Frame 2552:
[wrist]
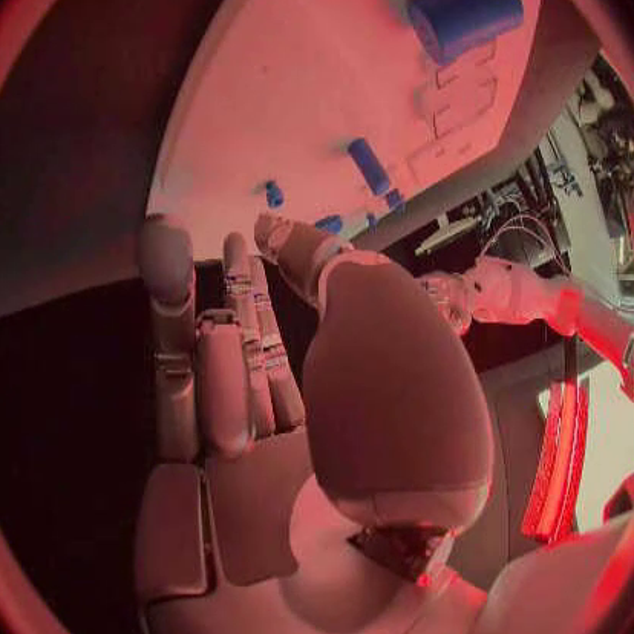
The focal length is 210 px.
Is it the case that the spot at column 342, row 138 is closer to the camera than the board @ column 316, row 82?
Nope.

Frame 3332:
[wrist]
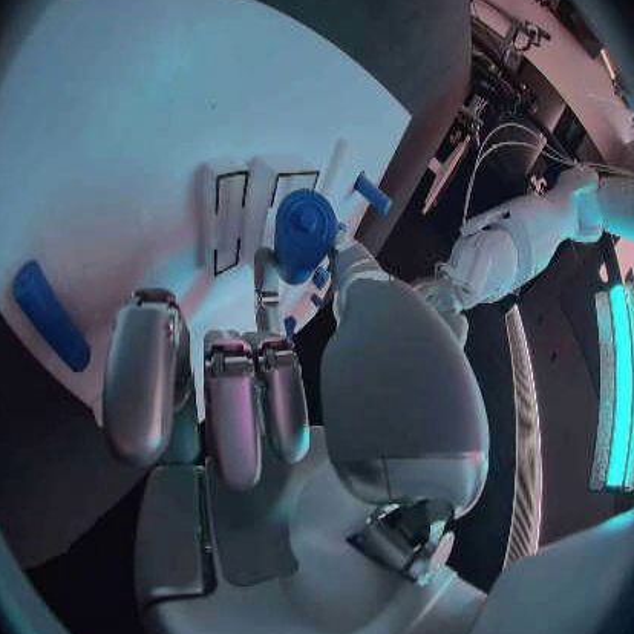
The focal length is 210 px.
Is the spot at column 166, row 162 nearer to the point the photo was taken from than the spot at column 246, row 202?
Yep.

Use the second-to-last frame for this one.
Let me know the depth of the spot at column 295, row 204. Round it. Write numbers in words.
Twenty-one centimetres.

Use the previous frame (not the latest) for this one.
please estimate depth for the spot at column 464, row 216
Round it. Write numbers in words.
One hundred twenty-eight centimetres.

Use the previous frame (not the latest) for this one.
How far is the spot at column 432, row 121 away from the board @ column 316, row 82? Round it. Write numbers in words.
Eleven centimetres.

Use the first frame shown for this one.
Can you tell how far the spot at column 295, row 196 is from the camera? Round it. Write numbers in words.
Nineteen centimetres.

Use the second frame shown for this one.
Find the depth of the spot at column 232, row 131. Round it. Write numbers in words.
Eight centimetres.

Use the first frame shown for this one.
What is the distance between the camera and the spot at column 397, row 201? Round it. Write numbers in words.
Twenty-six centimetres.

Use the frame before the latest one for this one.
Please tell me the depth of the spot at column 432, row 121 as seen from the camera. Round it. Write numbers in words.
Thirteen centimetres.

